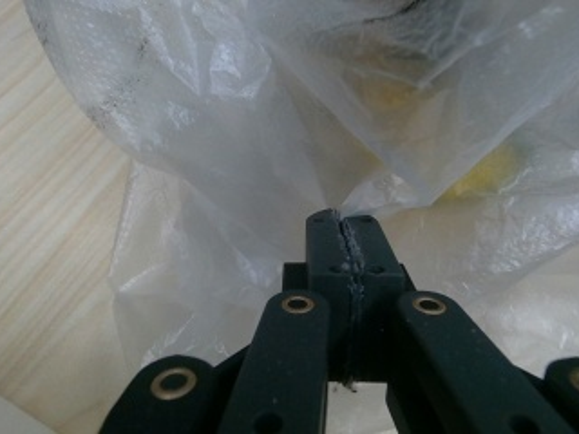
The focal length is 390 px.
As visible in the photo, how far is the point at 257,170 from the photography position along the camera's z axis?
6.68 inches

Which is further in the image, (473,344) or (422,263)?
(422,263)

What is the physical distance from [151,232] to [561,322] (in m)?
0.177

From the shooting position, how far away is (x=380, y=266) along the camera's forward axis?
0.268 feet

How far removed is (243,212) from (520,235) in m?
0.121

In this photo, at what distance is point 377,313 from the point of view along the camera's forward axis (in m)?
0.080

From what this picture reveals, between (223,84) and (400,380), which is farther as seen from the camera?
(223,84)

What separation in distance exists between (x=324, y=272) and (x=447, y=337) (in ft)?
0.089

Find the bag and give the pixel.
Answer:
(427, 118)

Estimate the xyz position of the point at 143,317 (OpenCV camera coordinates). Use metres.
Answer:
(-0.056, 0.039, 0.154)

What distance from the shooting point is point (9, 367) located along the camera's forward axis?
0.485ft

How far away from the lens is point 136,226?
17.0 centimetres

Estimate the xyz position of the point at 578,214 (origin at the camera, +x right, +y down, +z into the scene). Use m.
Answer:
(0.129, -0.001, 0.170)

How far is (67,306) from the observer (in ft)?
0.513

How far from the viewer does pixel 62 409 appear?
14.2 cm

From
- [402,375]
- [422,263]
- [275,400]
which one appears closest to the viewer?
[275,400]

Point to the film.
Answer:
(359, 143)

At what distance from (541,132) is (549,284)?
0.235ft

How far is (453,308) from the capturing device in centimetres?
7.0
